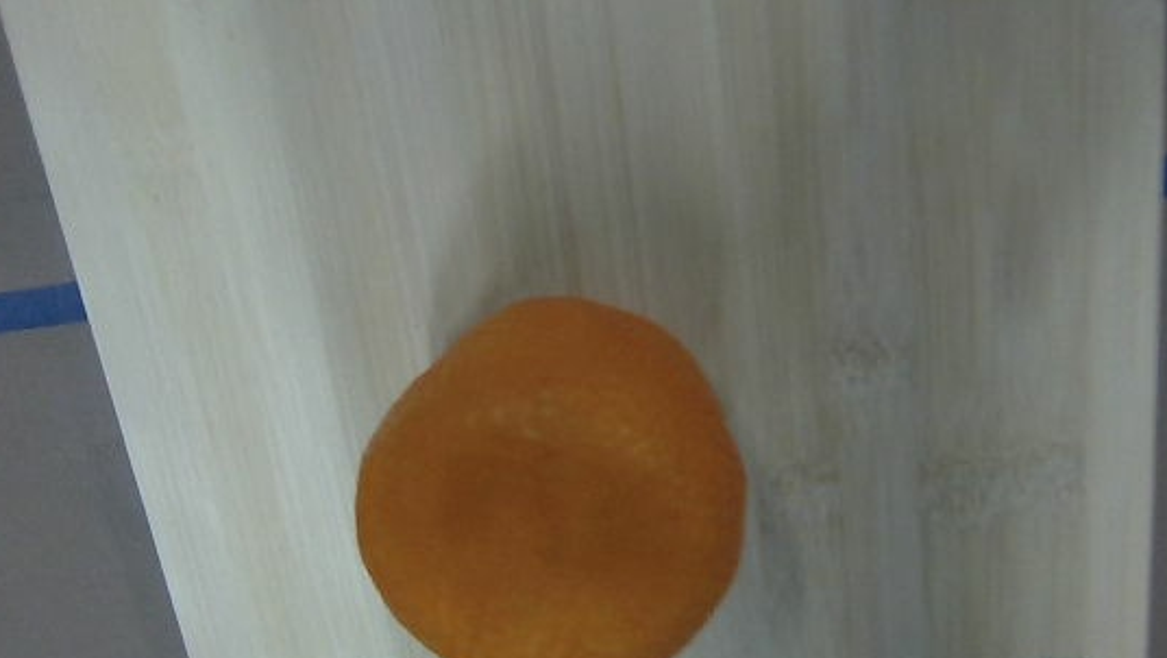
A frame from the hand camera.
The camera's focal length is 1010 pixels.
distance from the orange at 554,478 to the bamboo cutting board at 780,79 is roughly 98 millimetres
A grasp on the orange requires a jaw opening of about 71 millimetres.
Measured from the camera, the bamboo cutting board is 210 millimetres away.
